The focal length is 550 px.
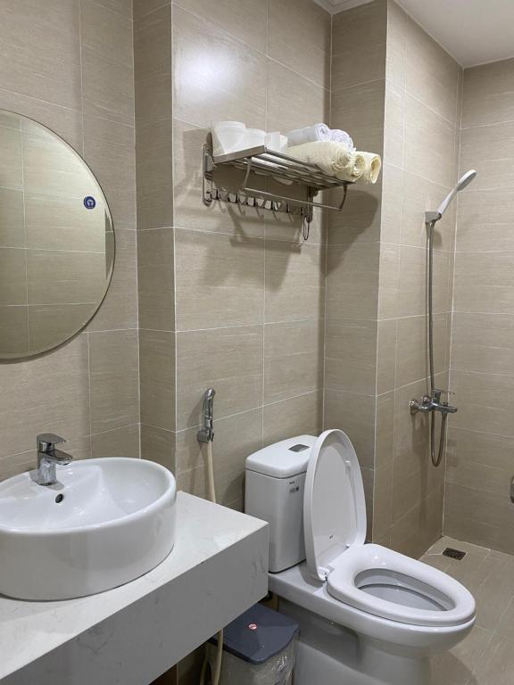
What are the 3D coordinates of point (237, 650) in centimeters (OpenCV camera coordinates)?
(-6, 94, 167)

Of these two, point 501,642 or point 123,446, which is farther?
point 501,642

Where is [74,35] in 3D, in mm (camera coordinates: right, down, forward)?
(-514, -865, 1542)

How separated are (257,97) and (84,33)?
2.00ft

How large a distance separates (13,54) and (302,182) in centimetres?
103

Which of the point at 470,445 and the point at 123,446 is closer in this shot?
the point at 123,446

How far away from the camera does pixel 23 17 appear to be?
4.67ft

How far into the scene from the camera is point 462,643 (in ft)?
7.32

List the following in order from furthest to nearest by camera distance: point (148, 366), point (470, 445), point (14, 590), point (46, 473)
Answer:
point (470, 445)
point (148, 366)
point (46, 473)
point (14, 590)

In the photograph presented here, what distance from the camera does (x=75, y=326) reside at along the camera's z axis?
160cm

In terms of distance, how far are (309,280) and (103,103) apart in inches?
40.6

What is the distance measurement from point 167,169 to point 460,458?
2215 mm

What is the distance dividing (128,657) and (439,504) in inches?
88.4

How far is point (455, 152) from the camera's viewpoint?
280 centimetres

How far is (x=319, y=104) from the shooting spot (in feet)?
7.39

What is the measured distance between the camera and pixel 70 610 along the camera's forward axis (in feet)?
3.63

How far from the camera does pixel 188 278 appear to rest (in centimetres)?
171

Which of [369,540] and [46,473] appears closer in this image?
[46,473]

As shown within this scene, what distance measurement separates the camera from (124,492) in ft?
4.89

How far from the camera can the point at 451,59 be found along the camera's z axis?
2.64 metres

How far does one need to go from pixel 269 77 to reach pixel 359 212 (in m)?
0.63

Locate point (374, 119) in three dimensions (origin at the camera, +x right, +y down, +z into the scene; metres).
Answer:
(0.47, -0.89, 2.19)

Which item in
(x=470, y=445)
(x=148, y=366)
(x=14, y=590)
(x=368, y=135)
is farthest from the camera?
(x=470, y=445)
